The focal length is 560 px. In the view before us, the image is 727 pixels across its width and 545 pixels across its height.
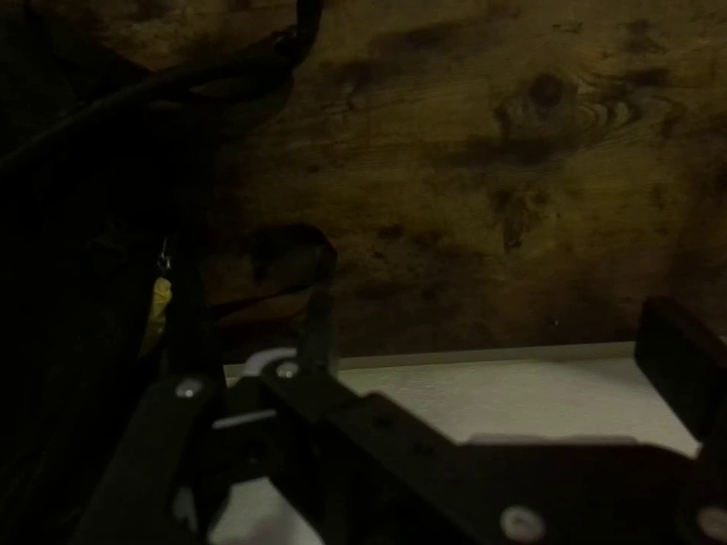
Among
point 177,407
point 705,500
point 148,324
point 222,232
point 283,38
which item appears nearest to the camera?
point 705,500

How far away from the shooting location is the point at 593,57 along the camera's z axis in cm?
42.6

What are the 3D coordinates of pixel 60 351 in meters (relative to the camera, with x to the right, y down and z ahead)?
(-0.177, 0.047, 0.334)

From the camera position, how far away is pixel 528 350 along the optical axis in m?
0.498

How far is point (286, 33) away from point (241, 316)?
24.4 cm

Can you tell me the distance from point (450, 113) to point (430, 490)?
0.410m

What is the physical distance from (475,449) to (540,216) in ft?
1.336

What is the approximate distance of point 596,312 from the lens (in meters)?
0.481

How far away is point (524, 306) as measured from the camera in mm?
486

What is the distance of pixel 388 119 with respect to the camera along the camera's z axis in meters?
0.455

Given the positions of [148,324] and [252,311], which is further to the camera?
[252,311]

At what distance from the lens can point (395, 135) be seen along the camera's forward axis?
45.8cm

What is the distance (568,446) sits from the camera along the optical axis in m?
0.095

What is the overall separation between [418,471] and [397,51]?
415 mm

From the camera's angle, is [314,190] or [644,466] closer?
[644,466]

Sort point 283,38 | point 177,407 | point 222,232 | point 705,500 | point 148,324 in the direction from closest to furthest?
point 705,500, point 177,407, point 148,324, point 283,38, point 222,232

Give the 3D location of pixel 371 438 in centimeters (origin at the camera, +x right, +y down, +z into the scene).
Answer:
(0.1, 2.6, 8.7)

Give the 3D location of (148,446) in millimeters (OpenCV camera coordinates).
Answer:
(-35, 29, 93)

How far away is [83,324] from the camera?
34.5 centimetres

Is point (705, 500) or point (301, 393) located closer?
point (705, 500)

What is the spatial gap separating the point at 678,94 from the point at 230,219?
14.97 inches

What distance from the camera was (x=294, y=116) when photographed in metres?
0.462

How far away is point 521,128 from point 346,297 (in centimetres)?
20.7
